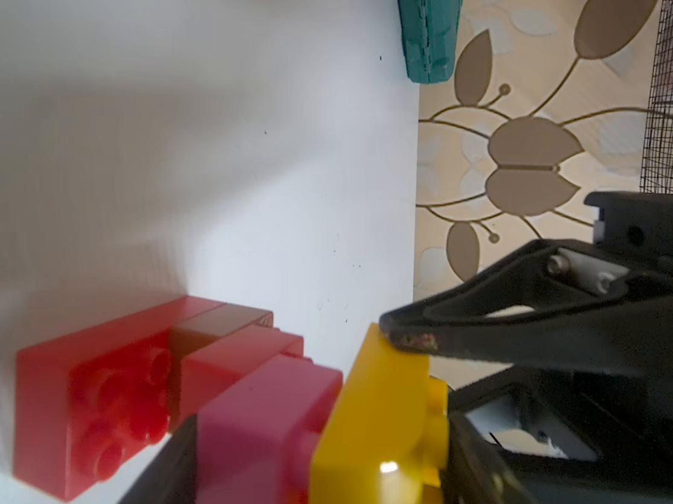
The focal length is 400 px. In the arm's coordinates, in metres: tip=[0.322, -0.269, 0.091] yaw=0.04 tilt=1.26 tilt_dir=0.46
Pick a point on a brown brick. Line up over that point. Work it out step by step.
Brown brick: pixel (220, 325)
Spot straight below the gripper: (182, 402)
Gap right in the image ≈ 0.023 m
Gap up in the image ≈ 0.012 m
Image right, in the arm's axes = (cos(yaw), sin(yaw)) = (cos(0.04), sin(0.04)) = (0.999, 0.040)
Image up, in the arm's axes = (-sin(yaw), cos(yaw)) = (-0.040, 0.999)
Move = gap right × image right + gap up × image up = 0.023 × (0.999, 0.040) + 0.012 × (-0.040, 0.999) = (0.022, 0.013) m
Target = tip + move = (0.322, -0.269) + (0.022, 0.013) = (0.344, -0.256) m
Distance to move = √(0.022² + 0.013²) = 0.026 m
Already lined up (within 0.02 m)? 0.026 ≥ 0.02, so no
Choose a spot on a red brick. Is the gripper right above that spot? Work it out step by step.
Red brick: pixel (87, 398)
Spot straight below the gripper: (182, 402)
Gap right in the image ≈ -0.016 m
Gap up in the image ≈ 0.007 m
Image right, in the arm's axes = (cos(yaw), sin(yaw)) = (cos(0.04), sin(0.04)) = (0.999, 0.040)
Image up, in the arm's axes = (-sin(yaw), cos(yaw)) = (-0.040, 0.999)
Move = gap right × image right + gap up × image up = -0.016 × (0.999, 0.040) + 0.007 × (-0.040, 0.999) = (-0.016, 0.006) m
Target = tip + move = (0.322, -0.269) + (-0.016, 0.006) = (0.306, -0.263) m
Distance to move = √((-0.016)² + 0.006²) = 0.017 m
Lined up (within 0.02 m)? 0.017 < 0.02, so yes
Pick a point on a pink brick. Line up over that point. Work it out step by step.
Pink brick: pixel (251, 466)
Spot straight below the gripper: (182, 402)
Gap right in the image ≈ -0.022 m (measured parallel to the ground, though from here the point appears right of the landing spot)
Gap up in the image ≈ 0.006 m (measured parallel to the ground, though from here the point appears below the landing spot)
Image right, in the arm's axes = (cos(yaw), sin(yaw)) = (cos(0.04), sin(0.04)) = (0.999, 0.040)
Image up, in the arm's axes = (-sin(yaw), cos(yaw)) = (-0.040, 0.999)
Move = gap right × image right + gap up × image up = -0.022 × (0.999, 0.040) + 0.006 × (-0.040, 0.999) = (-0.022, 0.005) m
Target = tip + move = (0.322, -0.269) + (-0.022, 0.005) = (0.300, -0.264) m
Distance to move = √((-0.022)² + 0.005²) = 0.023 m
Already lined up (within 0.02 m)? 0.023 ≥ 0.02, so no
